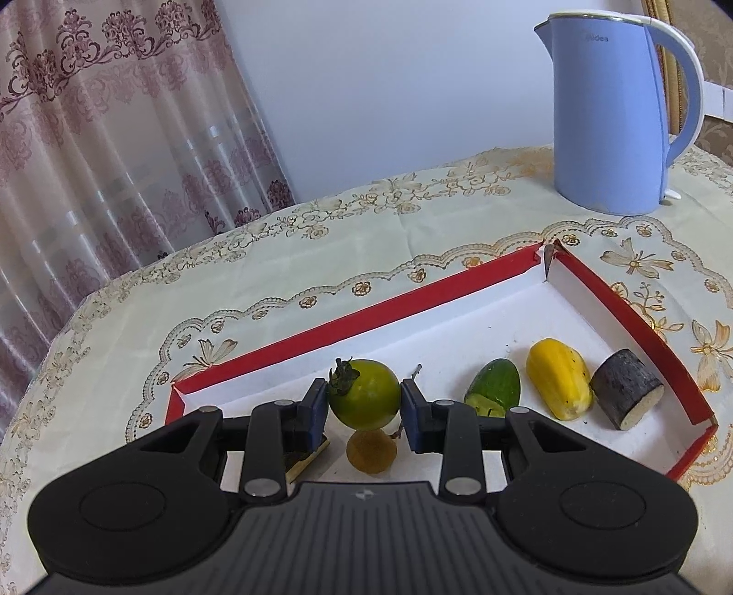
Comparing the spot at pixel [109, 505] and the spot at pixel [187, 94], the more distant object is the spot at pixel [187, 94].
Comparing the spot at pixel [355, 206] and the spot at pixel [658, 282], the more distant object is the spot at pixel [355, 206].
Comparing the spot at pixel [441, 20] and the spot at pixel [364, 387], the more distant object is the spot at pixel [441, 20].
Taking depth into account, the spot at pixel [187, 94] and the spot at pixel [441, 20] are 32.3 inches apart.
